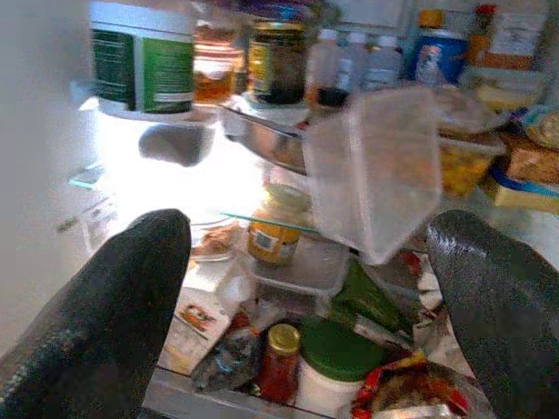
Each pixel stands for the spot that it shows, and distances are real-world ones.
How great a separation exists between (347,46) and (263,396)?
0.456 metres

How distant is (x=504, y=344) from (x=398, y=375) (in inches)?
15.51

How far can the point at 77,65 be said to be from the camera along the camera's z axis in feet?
1.076

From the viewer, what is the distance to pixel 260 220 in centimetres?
44.2

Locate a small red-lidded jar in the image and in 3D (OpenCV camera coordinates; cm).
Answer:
(280,361), at (0.0, 17.4, 42.5)

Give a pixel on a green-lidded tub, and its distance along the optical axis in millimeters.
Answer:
(337, 353), 429 millimeters

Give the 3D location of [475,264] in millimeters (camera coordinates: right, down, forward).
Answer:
(42, 12, 78)

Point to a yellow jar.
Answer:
[276,232]

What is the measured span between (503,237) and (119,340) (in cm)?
7.9

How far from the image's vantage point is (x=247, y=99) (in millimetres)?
431

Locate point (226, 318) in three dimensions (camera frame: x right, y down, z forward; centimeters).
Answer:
(-5.8, 11.9, 40.3)

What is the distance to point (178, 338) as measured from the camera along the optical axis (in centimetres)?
43.9

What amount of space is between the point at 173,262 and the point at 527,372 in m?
0.073

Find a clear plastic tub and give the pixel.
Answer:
[374, 170]

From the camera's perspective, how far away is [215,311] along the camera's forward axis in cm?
40.3

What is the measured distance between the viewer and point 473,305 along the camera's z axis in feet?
0.260

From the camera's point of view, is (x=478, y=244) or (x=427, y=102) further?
(x=427, y=102)

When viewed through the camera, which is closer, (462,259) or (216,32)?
(462,259)

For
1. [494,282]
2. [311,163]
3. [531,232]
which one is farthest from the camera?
[531,232]

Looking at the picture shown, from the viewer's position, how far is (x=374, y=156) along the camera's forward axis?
257 mm

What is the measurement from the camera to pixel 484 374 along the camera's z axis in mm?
76
